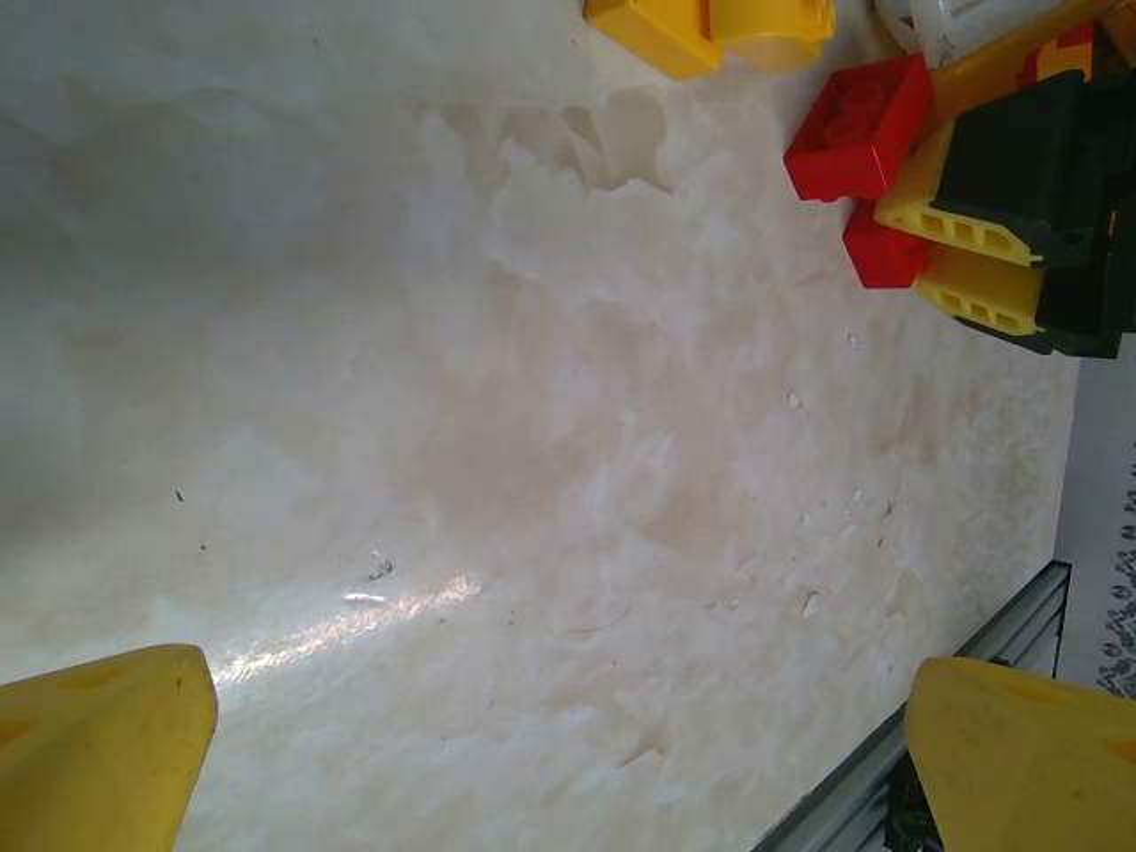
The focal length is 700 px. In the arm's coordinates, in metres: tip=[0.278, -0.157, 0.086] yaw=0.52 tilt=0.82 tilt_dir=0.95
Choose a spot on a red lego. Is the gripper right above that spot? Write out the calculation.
Red lego: pixel (858, 134)
Spot straight below the gripper: (317, 558)
Error right in the picture ≈ 0.176 m
Error up in the picture ≈ 0.112 m
Picture right, in the arm's axes = (cos(yaw), sin(yaw)) = (cos(0.52), sin(0.52)) = (0.868, 0.497)
Picture up, in the arm's axes = (-sin(yaw), cos(yaw)) = (-0.497, 0.868)
Move = error right · picture right + error up · picture up = 0.176 · (0.868, 0.497) + 0.112 · (-0.497, 0.868) = (0.097, 0.185) m
Goal = tip + move = (0.278, -0.157) + (0.097, 0.185) = (0.375, 0.028) m
Distance to move = √(0.097² + 0.185²) = 0.209 m
Lined up (within 0.02 m)? 0.209 ≥ 0.02, so no
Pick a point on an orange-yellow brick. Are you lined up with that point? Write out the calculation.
Orange-yellow brick: pixel (661, 31)
Spot straight below the gripper: (317, 558)
Error right in the picture ≈ 0.085 m
Error up in the picture ≈ 0.121 m
Picture right, in the arm's axes = (cos(yaw), sin(yaw)) = (cos(0.52), sin(0.52)) = (0.868, 0.497)
Picture up, in the arm's axes = (-sin(yaw), cos(yaw)) = (-0.497, 0.868)
Move = error right · picture right + error up · picture up = 0.085 · (0.868, 0.497) + 0.121 · (-0.497, 0.868) = (0.014, 0.147) m
Goal = tip + move = (0.278, -0.157) + (0.014, 0.147) = (0.292, -0.010) m
Distance to move = √(0.014² + 0.147²) = 0.148 m
Lined up (within 0.02 m)? 0.148 ≥ 0.02, so no
